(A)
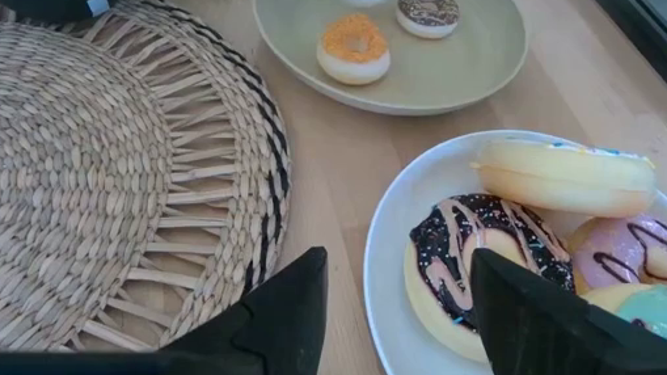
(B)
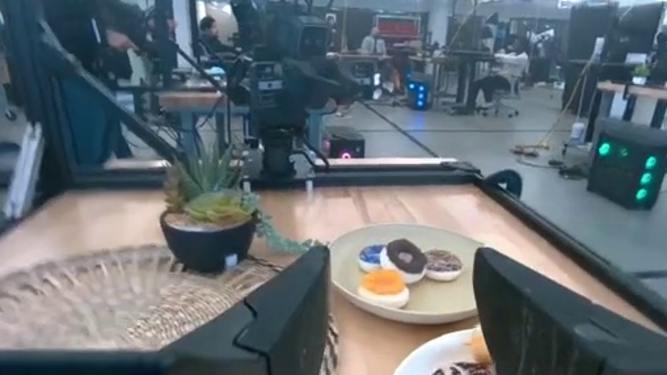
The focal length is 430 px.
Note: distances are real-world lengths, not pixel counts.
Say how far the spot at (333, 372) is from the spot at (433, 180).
roughly 21.0 in
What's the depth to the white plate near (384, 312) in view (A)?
roughly 7.7 in
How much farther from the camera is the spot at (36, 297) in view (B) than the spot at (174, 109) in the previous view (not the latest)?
5.9 in
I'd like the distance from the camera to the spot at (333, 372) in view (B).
roughly 12.8 in
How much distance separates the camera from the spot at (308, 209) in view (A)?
roughly 9.4 in
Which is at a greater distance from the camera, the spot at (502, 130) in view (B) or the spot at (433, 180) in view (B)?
the spot at (502, 130) in view (B)
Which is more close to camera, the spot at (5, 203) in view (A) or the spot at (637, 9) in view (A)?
the spot at (5, 203) in view (A)
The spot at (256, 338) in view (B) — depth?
roughly 2.4 in
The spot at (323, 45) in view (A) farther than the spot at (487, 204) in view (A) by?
roughly 2.8 in
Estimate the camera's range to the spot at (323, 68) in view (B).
roughly 23.3 in
